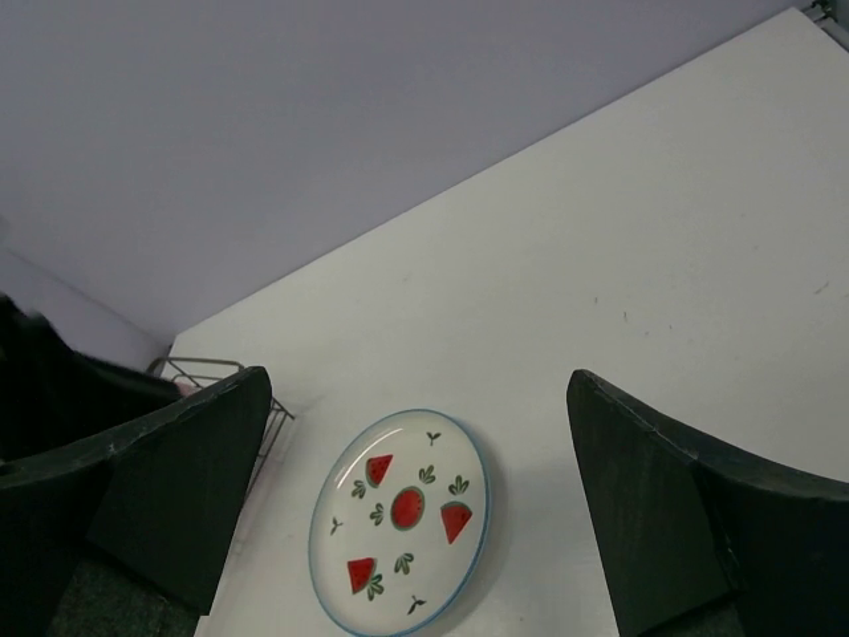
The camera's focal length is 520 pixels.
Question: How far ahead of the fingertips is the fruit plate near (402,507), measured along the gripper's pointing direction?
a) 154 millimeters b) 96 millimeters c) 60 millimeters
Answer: b)

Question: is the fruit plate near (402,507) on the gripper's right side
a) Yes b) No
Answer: b)

